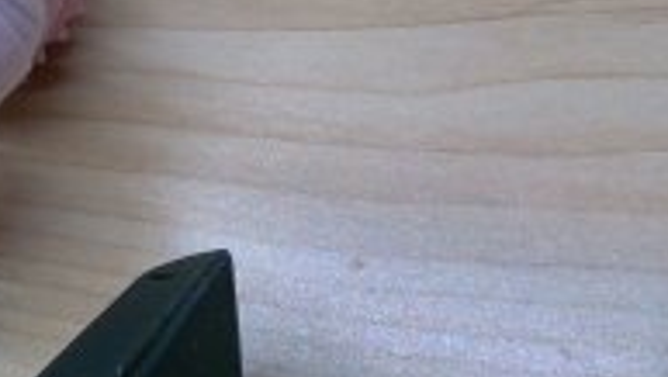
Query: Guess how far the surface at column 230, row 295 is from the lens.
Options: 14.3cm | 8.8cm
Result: 8.8cm
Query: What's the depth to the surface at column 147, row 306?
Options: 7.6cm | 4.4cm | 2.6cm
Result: 7.6cm
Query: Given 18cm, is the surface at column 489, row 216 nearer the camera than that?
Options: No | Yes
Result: Yes
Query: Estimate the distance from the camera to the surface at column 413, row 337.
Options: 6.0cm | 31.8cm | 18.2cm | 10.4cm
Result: 10.4cm
